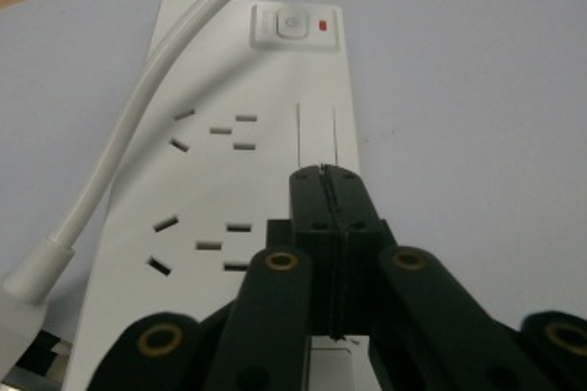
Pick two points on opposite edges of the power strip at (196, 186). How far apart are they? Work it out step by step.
Physical size ≈ 14.4 cm
Edge pixels: (84, 302), (344, 34)
Size in pixels = sqrt((344 - 84)^2 + (302 - 34)^2) = 373 px
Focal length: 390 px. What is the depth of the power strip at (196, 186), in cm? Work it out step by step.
Depth = focal length * physical size / size in pixels = 390 * 14.4 / 373 = 15.1 cm
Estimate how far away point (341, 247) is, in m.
0.078
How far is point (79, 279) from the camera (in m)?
0.138
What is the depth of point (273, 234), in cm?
8.7
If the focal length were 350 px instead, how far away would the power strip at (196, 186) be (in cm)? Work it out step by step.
Depth = focal length * physical size / size in pixels = 350 * 14.4 / 373 = 13.5 cm
